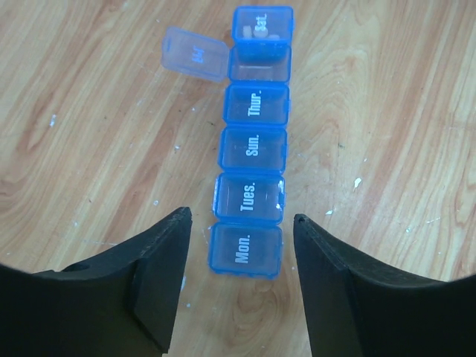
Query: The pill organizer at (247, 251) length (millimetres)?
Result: I'd guess 38 millimetres.
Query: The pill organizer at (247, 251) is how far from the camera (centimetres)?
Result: It's 15.2 centimetres away.
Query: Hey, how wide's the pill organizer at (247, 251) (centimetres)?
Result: Around 2.6 centimetres across.
